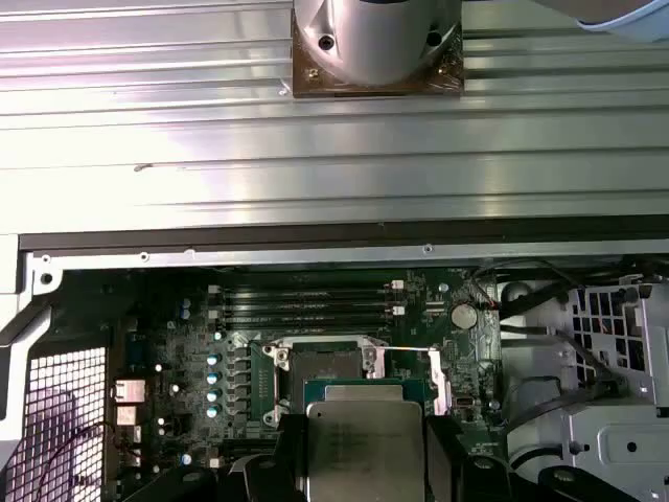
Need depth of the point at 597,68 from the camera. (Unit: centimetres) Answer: The distance between the lens and the point at 597,68 is 38.7 cm.
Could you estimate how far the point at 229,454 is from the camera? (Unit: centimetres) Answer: The range from the camera to the point at 229,454 is 32.8 cm.
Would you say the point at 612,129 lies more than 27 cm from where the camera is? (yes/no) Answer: yes
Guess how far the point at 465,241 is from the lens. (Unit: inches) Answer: In camera coordinates, the point at 465,241 has a depth of 7.8 in.
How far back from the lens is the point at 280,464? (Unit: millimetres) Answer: In camera coordinates, the point at 280,464 has a depth of 103 mm.
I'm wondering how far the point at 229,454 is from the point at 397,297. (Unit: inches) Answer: Measured in 3D, the distance from the point at 397,297 to the point at 229,454 is 7.2 in.
